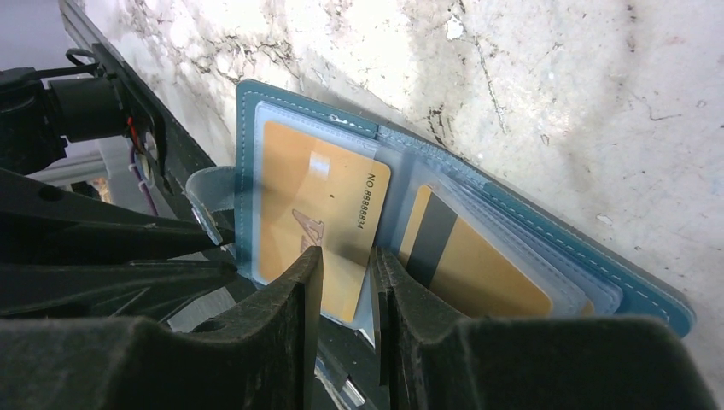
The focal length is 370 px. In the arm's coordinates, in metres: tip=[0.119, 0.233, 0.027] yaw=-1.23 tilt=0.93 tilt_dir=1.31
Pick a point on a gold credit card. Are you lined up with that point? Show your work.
Gold credit card: at (325, 183)
Spot straight below the gripper: (354, 250)
Gap right in the picture: about -0.011 m
Gap up in the picture: about 0.027 m
Picture right, in the arm's axes = (cos(yaw), sin(yaw)) = (cos(-1.23), sin(-1.23)) = (0.334, -0.942)
Picture up, in the arm's axes = (-sin(yaw), cos(yaw)) = (0.942, 0.334)
Move = gap right * picture right + gap up * picture up = -0.011 * (0.334, -0.942) + 0.027 * (0.942, 0.334) = (0.022, 0.019) m
Goal = tip + move = (0.119, 0.233) + (0.022, 0.019) = (0.141, 0.252) m
Distance to move = sqrt(0.022^2 + 0.019^2) = 0.029 m
Lined up (within 0.02 m)? 0.029 >= 0.02, so no
